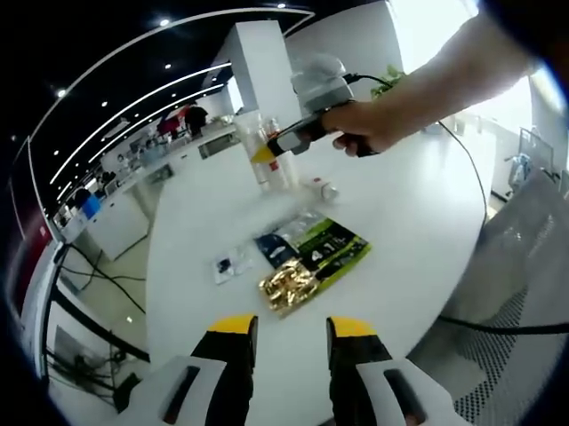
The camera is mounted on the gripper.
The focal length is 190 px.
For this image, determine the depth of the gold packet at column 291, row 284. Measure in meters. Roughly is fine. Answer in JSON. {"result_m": 0.22}
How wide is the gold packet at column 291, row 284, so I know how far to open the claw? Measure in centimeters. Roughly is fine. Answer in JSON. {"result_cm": 6}
